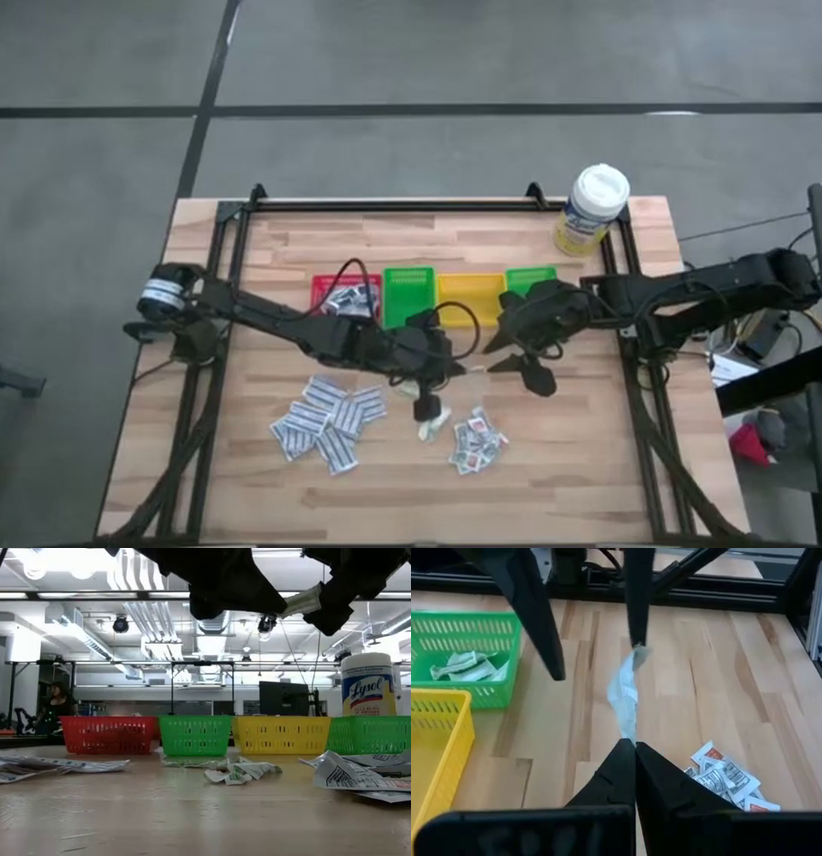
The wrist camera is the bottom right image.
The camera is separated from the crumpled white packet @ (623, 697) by 4.3 inches.
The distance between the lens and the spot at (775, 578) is 19.7 inches.
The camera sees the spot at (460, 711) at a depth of 10.3 inches.
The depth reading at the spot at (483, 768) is 10.5 inches.
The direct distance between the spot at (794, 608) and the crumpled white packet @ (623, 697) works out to 18.6 inches.
